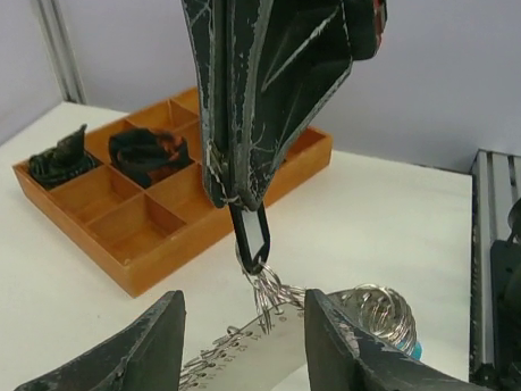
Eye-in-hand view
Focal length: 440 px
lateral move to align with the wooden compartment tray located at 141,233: 12.8 cm to the left.
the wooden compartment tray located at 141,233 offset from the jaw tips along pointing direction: 27.4 cm.
